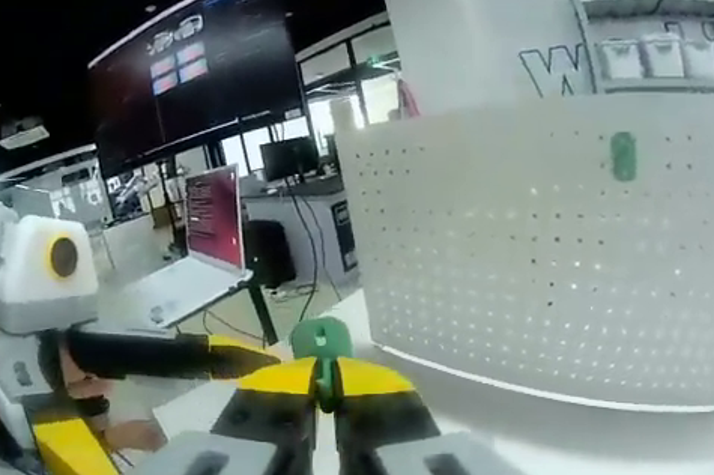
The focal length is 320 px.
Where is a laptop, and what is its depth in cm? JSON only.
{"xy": [179, 290], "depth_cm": 68.2}
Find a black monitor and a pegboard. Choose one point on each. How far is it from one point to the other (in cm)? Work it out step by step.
Black monitor: pixel (293, 157), depth ~ 300.7 cm
Pegboard: pixel (531, 272), depth ~ 29.0 cm
Gap in the image plane ~ 75.4 cm
Depth gap = 300.7 - 29.0 = 271.7 cm
Distance = sqrt(gap in the image plane**2 + depth gap**2) = sqrt(75.4**2 + 271.7**2) = 282.0 cm
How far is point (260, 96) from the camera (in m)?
0.582
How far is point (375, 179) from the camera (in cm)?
42.1
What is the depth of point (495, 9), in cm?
202.5
